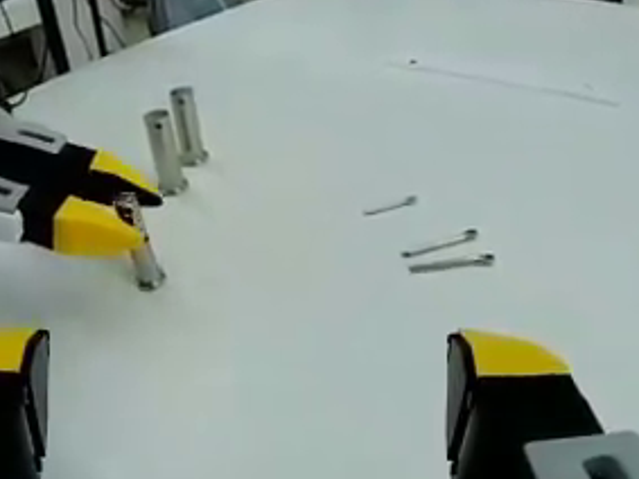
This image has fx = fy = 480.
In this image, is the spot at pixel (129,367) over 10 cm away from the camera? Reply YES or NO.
YES

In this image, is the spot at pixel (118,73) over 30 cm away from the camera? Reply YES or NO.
YES

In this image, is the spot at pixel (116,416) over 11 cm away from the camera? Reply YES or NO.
YES

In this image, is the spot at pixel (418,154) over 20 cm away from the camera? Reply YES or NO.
YES

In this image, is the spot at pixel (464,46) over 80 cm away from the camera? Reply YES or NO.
NO

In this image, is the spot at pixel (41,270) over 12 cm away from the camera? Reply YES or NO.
YES

